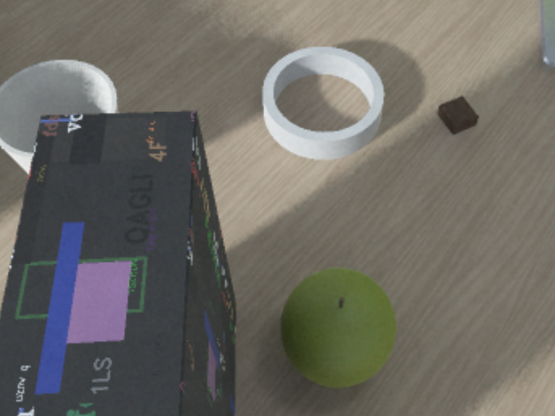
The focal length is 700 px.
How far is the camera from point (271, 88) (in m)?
0.525

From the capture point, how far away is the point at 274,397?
436 mm

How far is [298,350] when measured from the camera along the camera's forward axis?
0.400m

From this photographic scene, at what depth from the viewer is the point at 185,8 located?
0.601 m

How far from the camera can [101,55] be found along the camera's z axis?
1.891ft

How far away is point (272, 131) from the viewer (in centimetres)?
52.6

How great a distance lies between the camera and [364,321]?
0.392 meters
